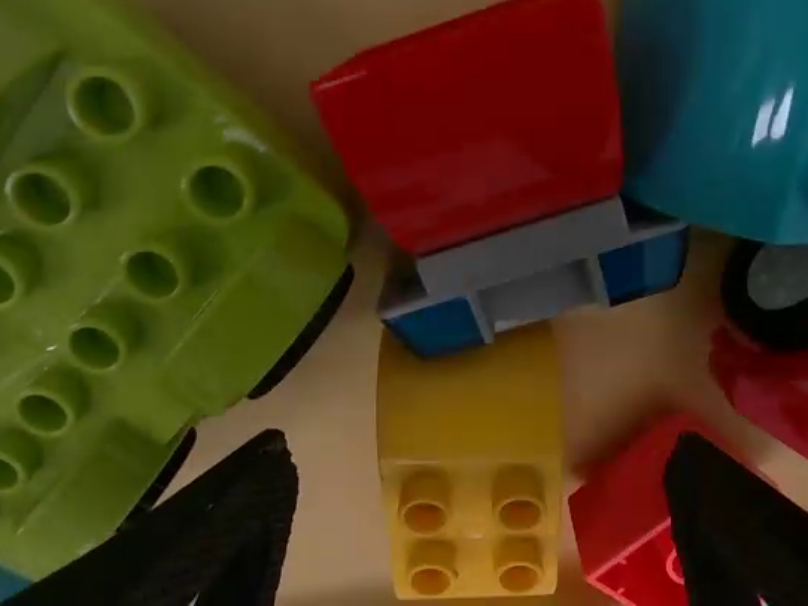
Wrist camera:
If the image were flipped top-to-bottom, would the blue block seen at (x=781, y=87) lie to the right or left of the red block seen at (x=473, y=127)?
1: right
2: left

1: right

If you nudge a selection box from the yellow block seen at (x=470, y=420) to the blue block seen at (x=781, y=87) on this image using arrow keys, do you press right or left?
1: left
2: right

2: right

